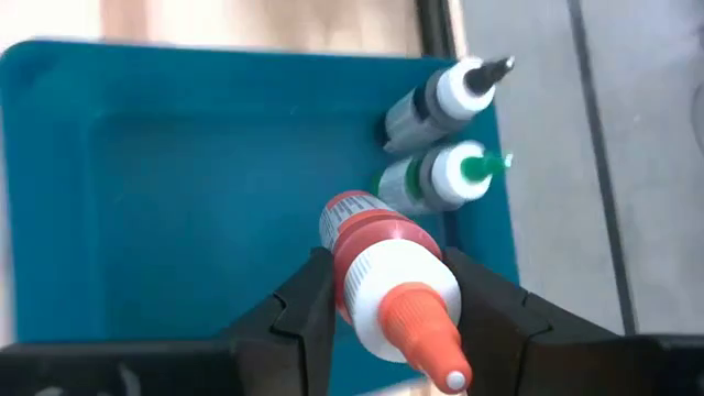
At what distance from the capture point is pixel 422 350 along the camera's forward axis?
0.221ft

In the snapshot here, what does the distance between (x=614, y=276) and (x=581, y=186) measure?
42.3 cm

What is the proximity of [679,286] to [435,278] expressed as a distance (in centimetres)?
225.1

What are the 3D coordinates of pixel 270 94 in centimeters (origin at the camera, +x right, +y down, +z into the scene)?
(-5.3, -6.7, 22.6)

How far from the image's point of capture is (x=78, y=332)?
0.179 metres

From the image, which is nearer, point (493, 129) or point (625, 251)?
point (493, 129)

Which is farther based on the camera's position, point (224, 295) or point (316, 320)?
point (224, 295)

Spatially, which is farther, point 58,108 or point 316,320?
point 58,108

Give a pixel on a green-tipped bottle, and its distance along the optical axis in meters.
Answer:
[435, 177], 0.187 meters

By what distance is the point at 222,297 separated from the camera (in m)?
0.224

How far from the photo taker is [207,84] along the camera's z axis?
20.1cm

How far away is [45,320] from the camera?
0.506ft

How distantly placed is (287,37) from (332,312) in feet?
0.733

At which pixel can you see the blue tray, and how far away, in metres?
(210, 177), 0.229 metres

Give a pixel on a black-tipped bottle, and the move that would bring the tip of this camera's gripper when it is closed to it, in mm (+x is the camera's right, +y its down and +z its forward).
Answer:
(440,100), offset (38, -73, 87)

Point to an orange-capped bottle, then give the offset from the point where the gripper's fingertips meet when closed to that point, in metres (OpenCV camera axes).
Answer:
(391,288), offset (-0.002, 0.002, -0.028)

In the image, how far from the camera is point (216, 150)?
231mm

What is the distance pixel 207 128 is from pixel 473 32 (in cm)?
146.4

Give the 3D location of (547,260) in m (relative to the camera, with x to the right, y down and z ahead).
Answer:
(0.783, 0.240, 1.431)

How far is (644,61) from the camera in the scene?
1.764 metres

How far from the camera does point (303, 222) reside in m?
0.246
